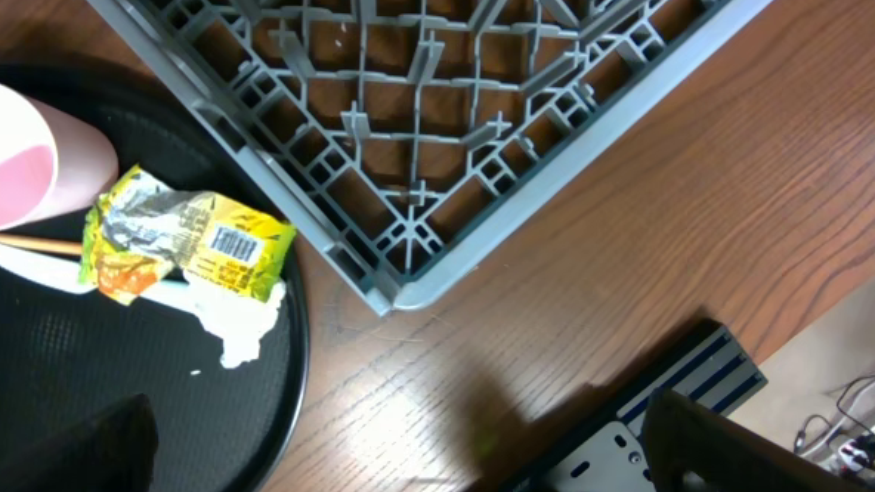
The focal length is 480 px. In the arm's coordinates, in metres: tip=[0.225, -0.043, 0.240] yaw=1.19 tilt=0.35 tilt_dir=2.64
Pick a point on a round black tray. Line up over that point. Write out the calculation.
Round black tray: pixel (43, 353)
Going straight down, the gripper lands at: (386, 300)
Gap right in the picture ~ -0.242 m
Gap up in the picture ~ -0.055 m
Picture right, in the arm's axes = (cos(yaw), sin(yaw)) = (cos(1.19), sin(1.19)) = (0.372, 0.928)
Picture up, in the arm's axes = (-sin(yaw), cos(yaw)) = (-0.928, 0.372)
Move = gap right * picture right + gap up * picture up = -0.242 * (0.372, 0.928) + (-0.055) * (-0.928, 0.372) = (-0.039, -0.245) m
New position = tip + move = (0.225, -0.043) + (-0.039, -0.245) = (0.186, -0.288) m
Length of the move = sqrt((-0.039)**2 + (-0.245)**2) = 0.248 m
Lined up before moving (within 0.02 m)? 0.248 >= 0.02, so no
